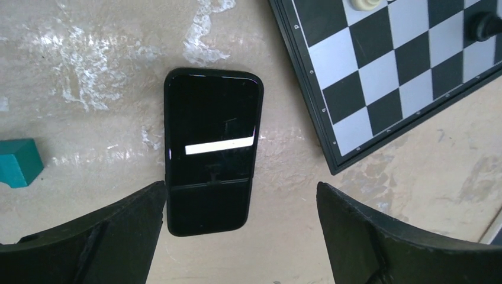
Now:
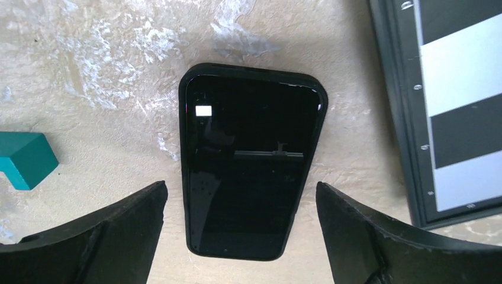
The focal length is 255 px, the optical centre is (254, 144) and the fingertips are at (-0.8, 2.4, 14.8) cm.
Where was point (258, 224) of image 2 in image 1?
[226, 195]
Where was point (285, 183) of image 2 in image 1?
[243, 154]
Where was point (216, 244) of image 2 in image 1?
[193, 221]
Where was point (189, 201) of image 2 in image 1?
[170, 185]
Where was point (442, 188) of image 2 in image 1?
[339, 139]
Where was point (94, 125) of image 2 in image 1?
[85, 126]
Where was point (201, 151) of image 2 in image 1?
[180, 136]
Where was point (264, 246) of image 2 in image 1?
[231, 216]
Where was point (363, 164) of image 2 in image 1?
[292, 134]
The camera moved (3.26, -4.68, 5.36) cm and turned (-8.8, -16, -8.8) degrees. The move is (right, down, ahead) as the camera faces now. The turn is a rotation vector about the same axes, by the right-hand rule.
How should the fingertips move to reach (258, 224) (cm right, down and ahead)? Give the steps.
Same point in image 1: (226, 195)
Lens distortion: small
Without the rotation = (226, 195) rotated by (8.8, 16, 8.8) degrees = (293, 156)
Disparity in y = 156 - 224 = -68 px
Pixels from centre = 156 - 144 = 12 px
Depth = (focal length · move down - pixels from centre · move ahead) / disparity = (255 · (-4.68) - 12 · 5.36) / (-68) = (-1193.4 - 64.32) / (-68) = -1257.72 / (-68) = 18.5 cm
Right of the camera = (x - centre x) · depth / focal length = (258 - 254) · 18.5 / 255 = 0.3 cm
Down from the camera = (y - centre y) · depth / focal length = (224 - 144) · 18.5 / 255 = 5.8 cm
Offset = (right, down, depth) - fingertips = (0.3, 5.8, 18.5) - (-0.8, 2.4, 14.8) = (1.1, 3.4, 3.7) cm
Between the fingers? no
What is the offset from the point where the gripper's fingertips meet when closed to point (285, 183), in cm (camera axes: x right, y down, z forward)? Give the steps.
Same point in image 1: (243, 154)
Lens distortion: small
Without the rotation = (243, 154) rotated by (8.8, 16, 8.8) degrees = (317, 118)
Disparity in y = 118 - 183 = -65 px
Pixels from centre = 118 - 144 = -26 px
Depth = (focal length · move down - pixels from centre · move ahead) / disparity = (255 · (-4.68) - (-26) · 5.36) / (-65) = (-1193.4 - (-139.36)) / (-65) = -1054.04 / (-65) = 16.2 cm
Right of the camera = (x - centre x) · depth / focal length = (285 - 254) · 16.2 / 255 = 2.0 cm
Down from the camera = (y - centre y) · depth / focal length = (183 - 144) · 16.2 / 255 = 2.5 cm
Offset = (right, down, depth) - fingertips = (2.0, 2.5, 16.2) - (-0.8, 2.4, 14.8) = (2.8, 0.1, 1.4) cm
Between the fingers? maybe
